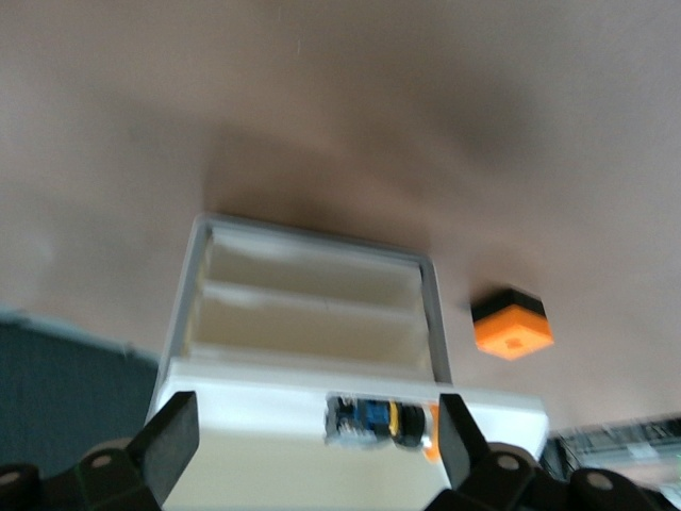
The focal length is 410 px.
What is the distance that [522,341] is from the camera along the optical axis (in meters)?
0.564

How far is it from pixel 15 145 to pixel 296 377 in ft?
1.148

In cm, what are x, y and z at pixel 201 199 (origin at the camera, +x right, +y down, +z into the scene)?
(-15.2, -6.5, 44.1)

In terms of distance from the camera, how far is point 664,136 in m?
0.359

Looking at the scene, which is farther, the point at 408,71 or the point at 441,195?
the point at 441,195

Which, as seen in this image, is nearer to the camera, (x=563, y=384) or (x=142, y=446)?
(x=142, y=446)

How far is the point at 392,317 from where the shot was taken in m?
0.462

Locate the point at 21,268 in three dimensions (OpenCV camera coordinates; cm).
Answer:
(-44.3, 1.2, 56.3)

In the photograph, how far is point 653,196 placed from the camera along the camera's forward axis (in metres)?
0.418

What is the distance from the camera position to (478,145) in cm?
37.2

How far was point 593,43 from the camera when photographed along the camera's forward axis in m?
0.296

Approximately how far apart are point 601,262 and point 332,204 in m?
0.348

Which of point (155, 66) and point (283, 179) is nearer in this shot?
point (155, 66)

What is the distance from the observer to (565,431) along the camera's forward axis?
47.13 inches

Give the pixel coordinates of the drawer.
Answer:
(309,318)

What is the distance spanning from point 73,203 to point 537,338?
23.48 inches

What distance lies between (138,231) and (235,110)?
225 mm

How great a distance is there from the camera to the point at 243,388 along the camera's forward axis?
0.930ft
